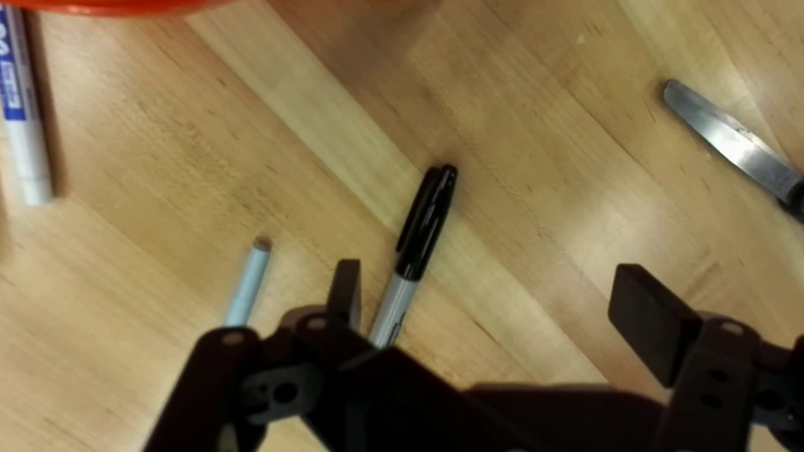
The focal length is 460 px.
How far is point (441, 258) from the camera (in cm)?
20.7
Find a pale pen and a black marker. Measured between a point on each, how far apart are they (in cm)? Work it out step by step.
Pale pen: at (248, 285), depth ≈ 18.8 cm
Black marker: at (427, 226), depth ≈ 19.0 cm
Difference across the image ≈ 7.7 cm
Depth difference = 19.0 - 18.8 = 0.2 cm
Total distance = sqrt(difference across the image^2 + depth difference^2) = sqrt(7.7^2 + 0.2^2) = 7.7 cm
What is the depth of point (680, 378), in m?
0.089
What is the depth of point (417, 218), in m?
0.191
